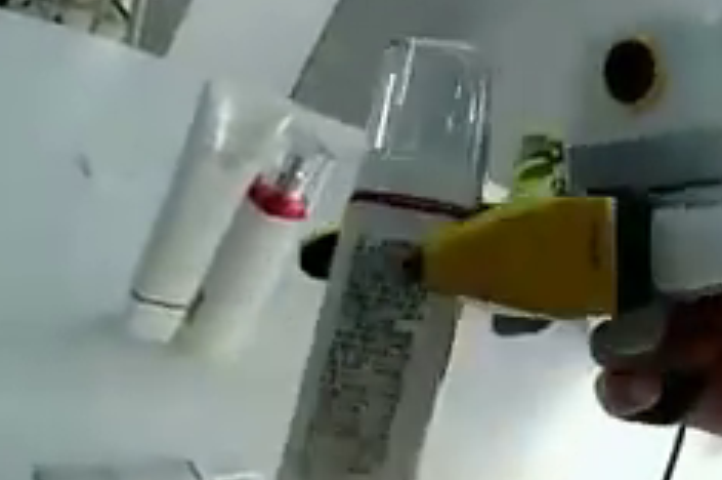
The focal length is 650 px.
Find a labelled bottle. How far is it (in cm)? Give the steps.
Pixel: (382, 340)
Edges: (326, 293), (451, 325)
Span in pixels = sqrt((451 - 326)^2 + (325 - 293)^2) = 129 px
True span: about 2.6 cm
Distance from the camera = focal length * true span / span in pixels = 650 * 2.6 / 129 = 13.1 cm
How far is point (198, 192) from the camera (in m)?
0.391
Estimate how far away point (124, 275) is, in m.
0.490
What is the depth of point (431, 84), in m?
0.142
